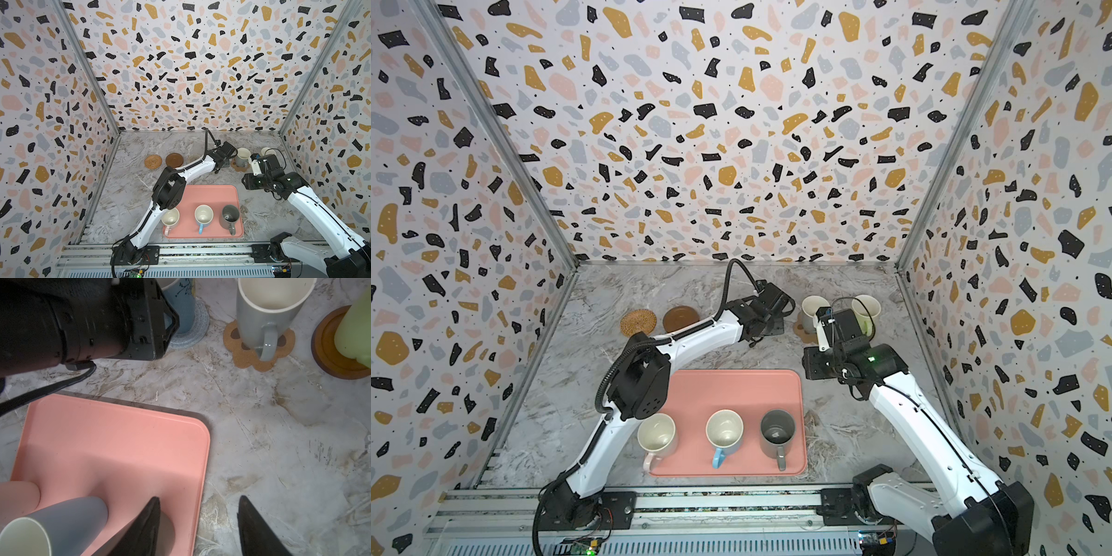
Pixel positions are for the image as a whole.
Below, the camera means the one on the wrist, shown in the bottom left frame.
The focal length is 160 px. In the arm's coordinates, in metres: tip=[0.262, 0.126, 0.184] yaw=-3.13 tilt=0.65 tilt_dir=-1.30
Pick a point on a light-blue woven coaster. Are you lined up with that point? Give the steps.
Light-blue woven coaster: at (198, 333)
Spot straight below the gripper: (217, 464)
Offset right in the image ≈ -0.028 m
Offset up in the image ≈ 0.221 m
Image right, in the arm's axes = (cos(yaw), sin(yaw)) = (cos(-3.13), sin(-3.13)) = (-1.000, -0.012)
Image up, in the arm's axes = (-sin(yaw), cos(yaw)) = (0.012, -1.000)
Move = offset right × image right + offset up × image up = -0.028 × (-1.000, -0.012) + 0.221 × (0.012, -1.000) = (0.031, -0.221) m
Goal = tip + move = (0.262, 0.126) + (0.031, -0.221) = (0.293, -0.095) m
Distance to move = √(0.031² + (-0.221)²) = 0.223 m
Lined up (within 0.02 m)? 0.223 ≥ 0.02, so no
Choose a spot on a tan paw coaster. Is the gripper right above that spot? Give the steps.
Tan paw coaster: at (247, 357)
Spot straight below the gripper: (217, 464)
Offset right in the image ≈ 0.055 m
Offset up in the image ≈ 0.169 m
Image right, in the arm's axes = (cos(yaw), sin(yaw)) = (cos(-3.13), sin(-3.13)) = (-1.000, -0.012)
Image up, in the arm's axes = (-sin(yaw), cos(yaw)) = (0.012, -1.000)
Move = offset right × image right + offset up × image up = 0.055 × (-1.000, -0.012) + 0.169 × (0.012, -1.000) = (-0.053, -0.170) m
Goal = tip + move = (0.262, 0.126) + (-0.053, -0.170) = (0.209, -0.044) m
Distance to move = √((-0.053)² + (-0.170)²) = 0.178 m
Lined up (within 0.02 m)? 0.178 ≥ 0.02, so no
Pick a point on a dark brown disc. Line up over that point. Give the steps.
Dark brown disc: at (326, 350)
Spot straight below the gripper: (217, 464)
Offset right in the image ≈ 0.176 m
Offset up in the image ≈ 0.167 m
Image right, in the arm's axes = (cos(yaw), sin(yaw)) = (cos(-3.13), sin(-3.13)) = (-1.000, -0.012)
Image up, in the arm's axes = (-sin(yaw), cos(yaw)) = (0.012, -1.000)
Move = offset right × image right + offset up × image up = 0.176 × (-1.000, -0.012) + 0.167 × (0.012, -1.000) = (-0.174, -0.169) m
Goal = tip + move = (0.262, 0.126) + (-0.174, -0.169) = (0.088, -0.043) m
Distance to move = √((-0.174)² + (-0.169)²) = 0.243 m
Lined up already (within 0.02 m)? 0.243 ≥ 0.02, so no
